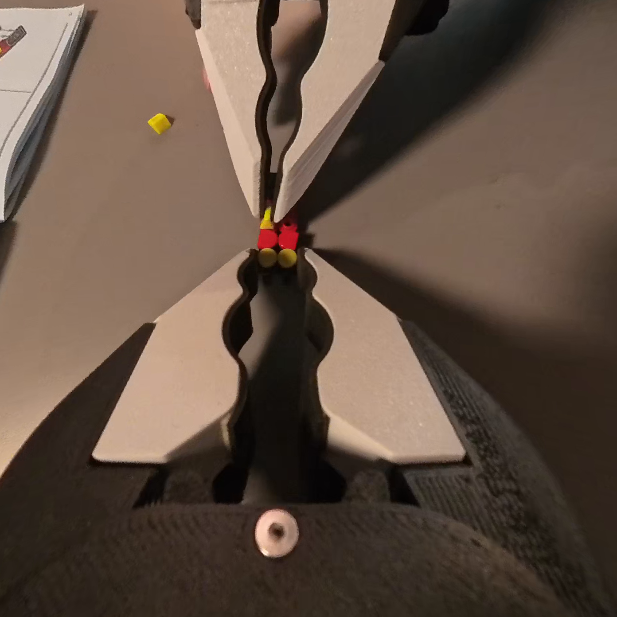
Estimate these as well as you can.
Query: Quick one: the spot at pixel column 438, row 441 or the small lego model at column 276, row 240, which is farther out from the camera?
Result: For the small lego model at column 276, row 240 versus the spot at pixel column 438, row 441, the deeper object is the small lego model at column 276, row 240.
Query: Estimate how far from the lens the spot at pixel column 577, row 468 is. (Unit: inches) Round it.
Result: The depth of the spot at pixel column 577, row 468 is 5 in.
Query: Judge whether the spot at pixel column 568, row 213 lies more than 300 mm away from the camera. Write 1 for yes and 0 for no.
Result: 0
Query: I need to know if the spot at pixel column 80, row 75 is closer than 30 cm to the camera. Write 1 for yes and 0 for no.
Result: 1
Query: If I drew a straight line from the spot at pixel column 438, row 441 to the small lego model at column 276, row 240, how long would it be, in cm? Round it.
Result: The actual distance between the spot at pixel column 438, row 441 and the small lego model at column 276, row 240 is close to 10 cm.
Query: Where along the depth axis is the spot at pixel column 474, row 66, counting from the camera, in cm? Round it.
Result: The spot at pixel column 474, row 66 sits 18 cm from the camera.
